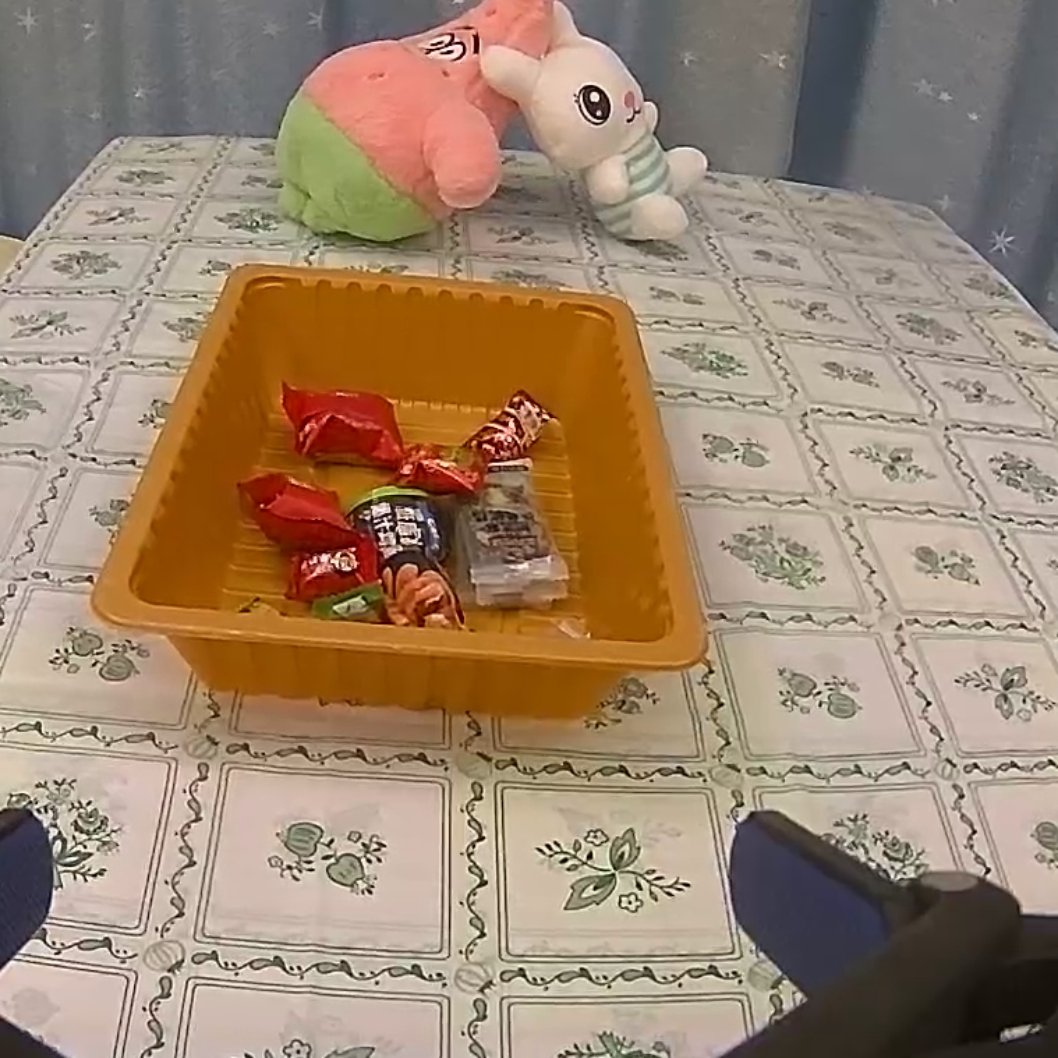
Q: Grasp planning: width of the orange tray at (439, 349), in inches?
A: 8.2in
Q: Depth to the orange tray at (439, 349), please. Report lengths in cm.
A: 53.8cm
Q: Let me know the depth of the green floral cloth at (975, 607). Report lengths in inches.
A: 17.9in
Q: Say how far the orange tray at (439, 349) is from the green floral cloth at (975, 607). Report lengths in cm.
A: 30.6cm
